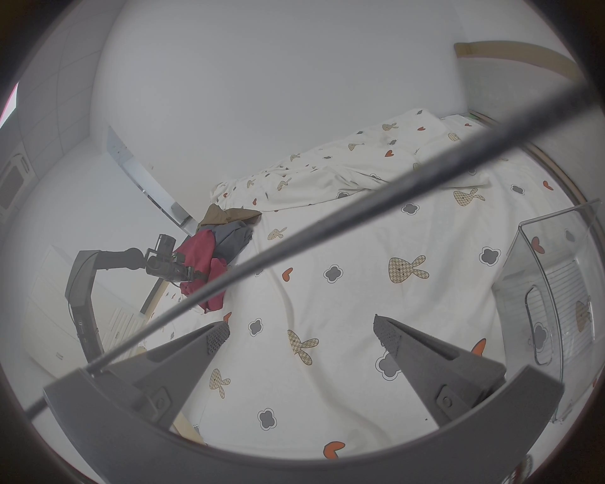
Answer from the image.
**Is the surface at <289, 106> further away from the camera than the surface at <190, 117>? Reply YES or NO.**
NO.

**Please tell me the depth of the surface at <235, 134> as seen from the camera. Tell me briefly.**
It's roughly 102.9 cm from the lens.

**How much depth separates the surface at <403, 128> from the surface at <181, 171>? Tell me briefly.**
It's 84.6 cm farther away.

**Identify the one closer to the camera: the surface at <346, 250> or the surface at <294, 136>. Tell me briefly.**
Closer: the surface at <346, 250>

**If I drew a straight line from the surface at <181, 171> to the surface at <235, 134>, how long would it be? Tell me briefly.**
Around 91.9 cm, point to point.

